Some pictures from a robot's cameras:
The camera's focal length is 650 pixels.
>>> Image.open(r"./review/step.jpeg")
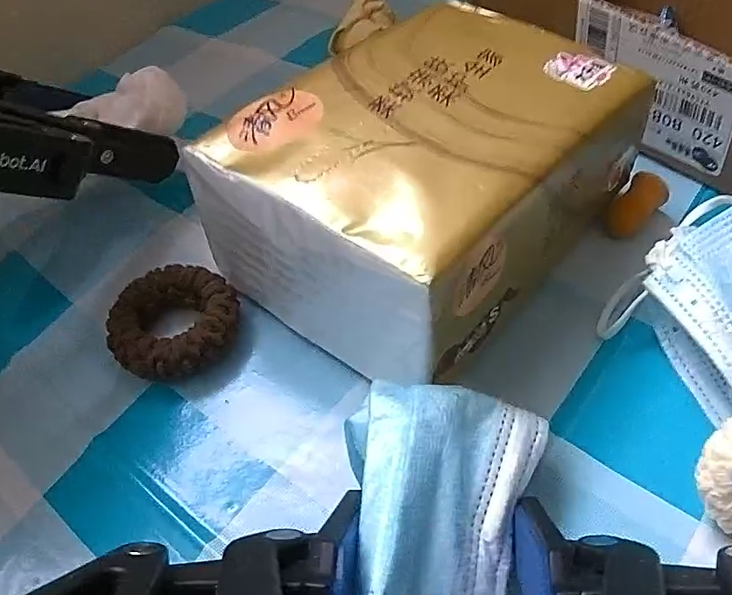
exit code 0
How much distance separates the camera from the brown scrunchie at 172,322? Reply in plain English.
Around 224 millimeters.

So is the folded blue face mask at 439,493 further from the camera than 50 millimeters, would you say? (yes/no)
Yes

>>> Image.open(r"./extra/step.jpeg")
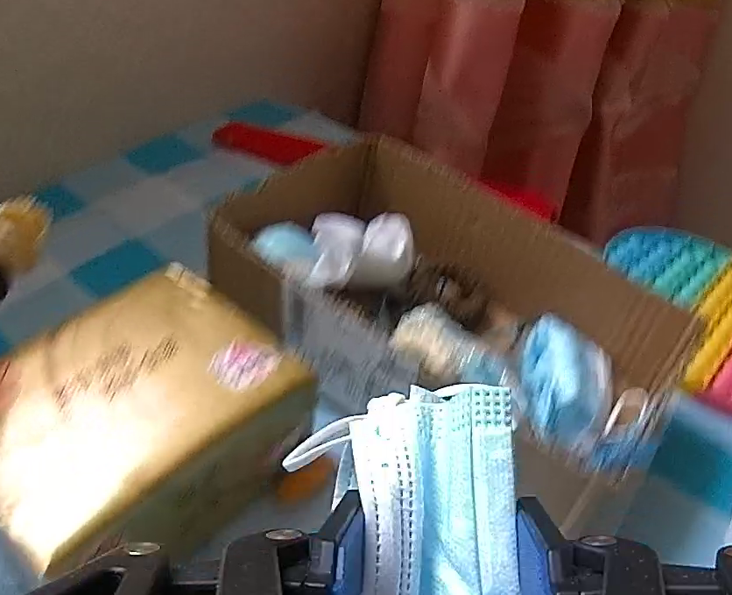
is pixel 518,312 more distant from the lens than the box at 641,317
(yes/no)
Yes

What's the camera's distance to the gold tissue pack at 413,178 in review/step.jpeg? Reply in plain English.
Approximately 172 millimeters.

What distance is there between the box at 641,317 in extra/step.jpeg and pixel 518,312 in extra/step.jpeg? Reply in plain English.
Somewhere around 76 millimeters.

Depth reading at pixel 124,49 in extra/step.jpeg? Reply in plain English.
Looks like 452 millimeters.

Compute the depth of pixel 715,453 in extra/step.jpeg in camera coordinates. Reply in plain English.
Somewhere near 333 millimeters.

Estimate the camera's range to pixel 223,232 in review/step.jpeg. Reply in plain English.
About 206 millimeters from the camera.

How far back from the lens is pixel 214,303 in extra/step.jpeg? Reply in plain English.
Its depth is about 276 millimeters.

